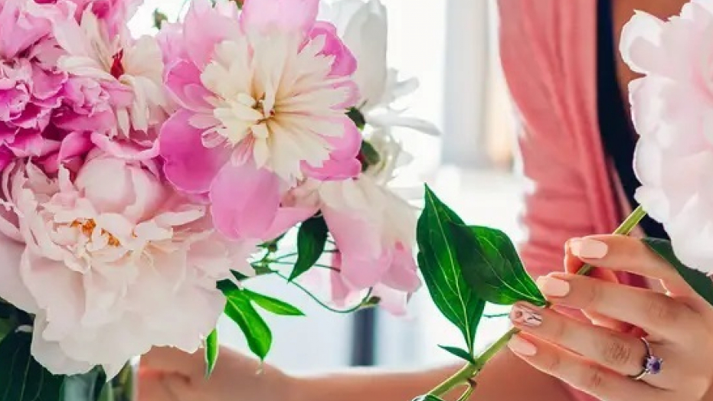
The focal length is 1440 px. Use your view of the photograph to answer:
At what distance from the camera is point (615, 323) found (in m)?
0.79

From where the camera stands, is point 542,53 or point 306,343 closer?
point 542,53

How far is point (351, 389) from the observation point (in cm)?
108

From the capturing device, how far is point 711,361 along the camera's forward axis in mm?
777

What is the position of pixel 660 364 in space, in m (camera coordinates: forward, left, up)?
(0.77, -0.16, -0.09)

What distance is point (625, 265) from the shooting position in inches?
25.9

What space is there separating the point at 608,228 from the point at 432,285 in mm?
623

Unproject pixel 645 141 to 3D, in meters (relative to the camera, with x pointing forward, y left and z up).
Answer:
(0.55, -0.11, 0.02)

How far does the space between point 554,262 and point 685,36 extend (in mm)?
696

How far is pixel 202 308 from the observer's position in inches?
24.6

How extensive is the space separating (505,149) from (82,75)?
2026 mm

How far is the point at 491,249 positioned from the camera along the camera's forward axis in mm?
619

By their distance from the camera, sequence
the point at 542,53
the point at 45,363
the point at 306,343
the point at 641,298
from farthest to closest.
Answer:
the point at 306,343, the point at 542,53, the point at 641,298, the point at 45,363

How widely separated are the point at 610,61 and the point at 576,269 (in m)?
0.50

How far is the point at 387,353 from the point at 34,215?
2.05 m

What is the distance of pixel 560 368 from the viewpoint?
0.72 meters

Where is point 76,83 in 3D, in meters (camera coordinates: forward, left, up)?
(0.61, 0.12, 0.05)

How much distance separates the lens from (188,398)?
3.26ft

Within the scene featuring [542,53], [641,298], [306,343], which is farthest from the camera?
[306,343]

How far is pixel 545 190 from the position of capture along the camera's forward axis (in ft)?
4.06

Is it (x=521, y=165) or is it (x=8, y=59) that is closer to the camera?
(x=8, y=59)

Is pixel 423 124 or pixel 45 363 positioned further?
pixel 423 124

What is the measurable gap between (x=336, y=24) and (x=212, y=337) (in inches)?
7.4
